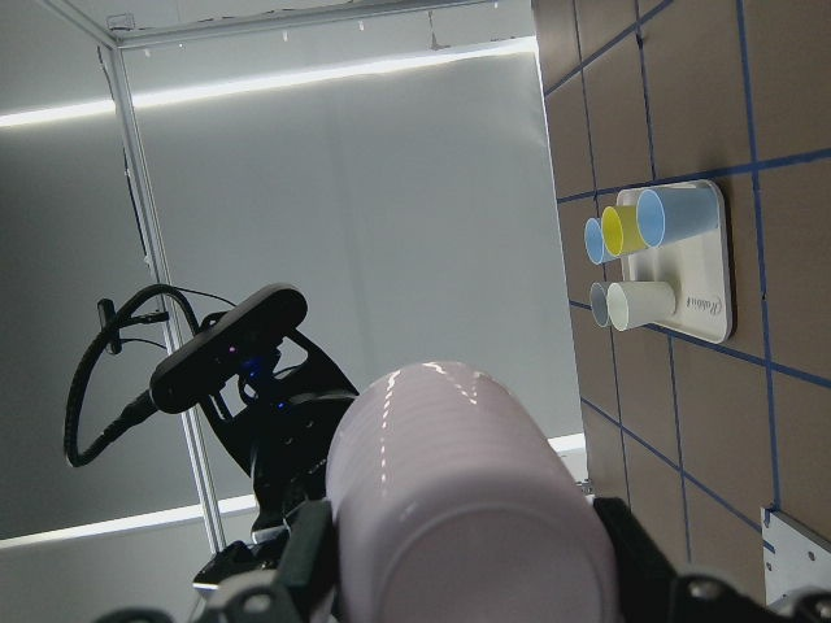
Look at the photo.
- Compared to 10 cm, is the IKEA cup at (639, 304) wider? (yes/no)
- no
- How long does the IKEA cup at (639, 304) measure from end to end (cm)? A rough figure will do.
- 10 cm
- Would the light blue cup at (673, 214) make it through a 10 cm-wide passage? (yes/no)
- yes
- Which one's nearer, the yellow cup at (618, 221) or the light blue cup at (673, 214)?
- the light blue cup
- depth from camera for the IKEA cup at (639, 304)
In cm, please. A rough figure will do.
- 92 cm
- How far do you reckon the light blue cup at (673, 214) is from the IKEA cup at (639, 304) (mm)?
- 200 mm
